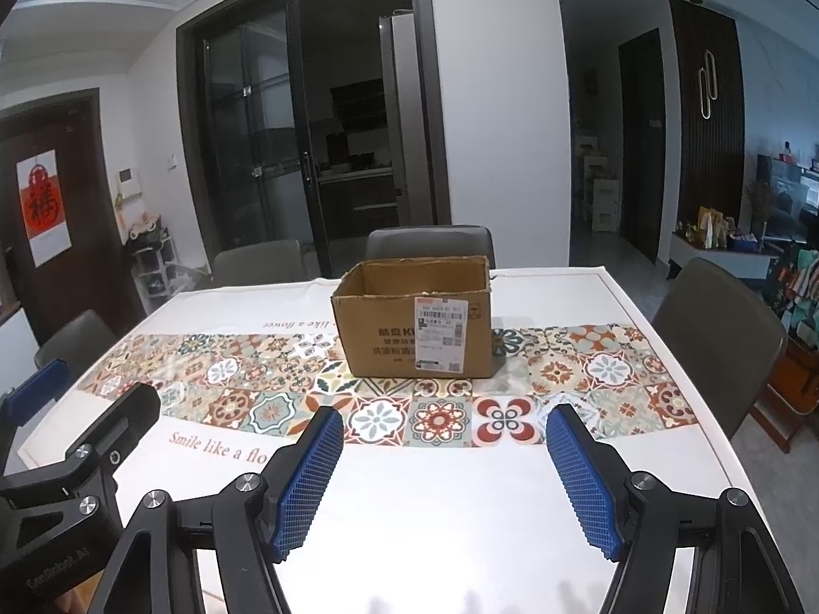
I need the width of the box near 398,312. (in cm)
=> I'd say 22.8 cm.
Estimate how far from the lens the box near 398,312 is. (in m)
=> 0.500 m.
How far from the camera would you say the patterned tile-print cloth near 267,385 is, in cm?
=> 57.0 cm or so.
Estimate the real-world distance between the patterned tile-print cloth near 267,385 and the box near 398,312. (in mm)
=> The distance is about 290 mm.
